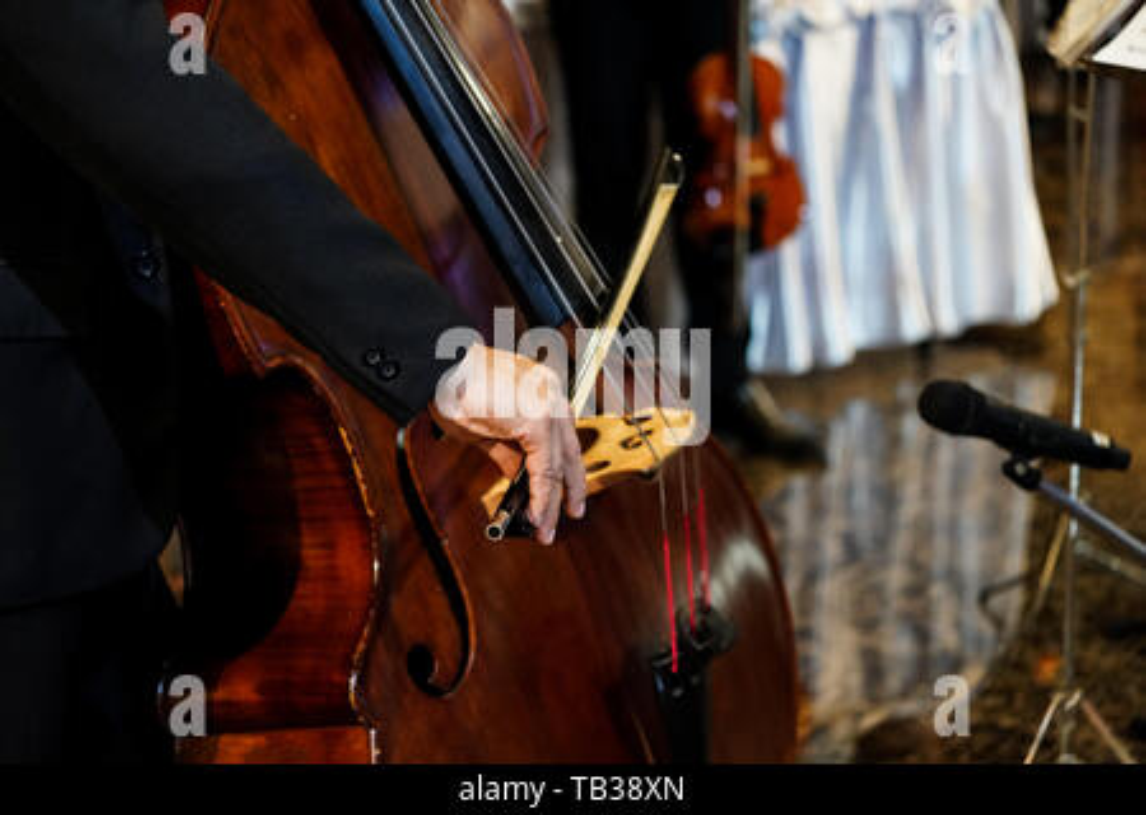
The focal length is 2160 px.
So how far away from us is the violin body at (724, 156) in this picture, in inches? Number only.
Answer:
135.5
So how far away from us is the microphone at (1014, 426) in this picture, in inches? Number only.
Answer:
76.3
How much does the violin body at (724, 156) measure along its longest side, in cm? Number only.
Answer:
31.7
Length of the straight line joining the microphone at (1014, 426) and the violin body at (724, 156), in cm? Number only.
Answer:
156.8
